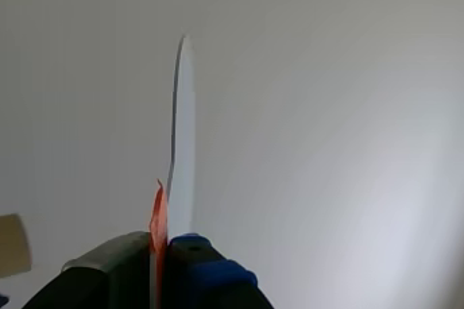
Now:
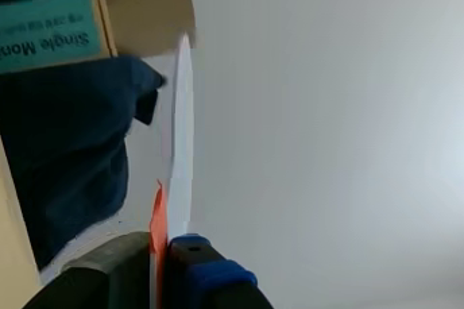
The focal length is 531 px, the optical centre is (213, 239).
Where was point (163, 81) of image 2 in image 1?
[6, 300]
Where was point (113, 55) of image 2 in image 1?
out of view
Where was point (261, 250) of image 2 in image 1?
out of view
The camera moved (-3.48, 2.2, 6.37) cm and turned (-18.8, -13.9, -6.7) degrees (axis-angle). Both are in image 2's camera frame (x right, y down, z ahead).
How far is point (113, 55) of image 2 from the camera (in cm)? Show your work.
Match in image 1: out of view, so can't triangulate
Estimated depth ~ 56.5 cm
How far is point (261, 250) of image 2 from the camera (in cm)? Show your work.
Match in image 1: out of view, so can't triangulate
Estimated depth ~ 197.2 cm
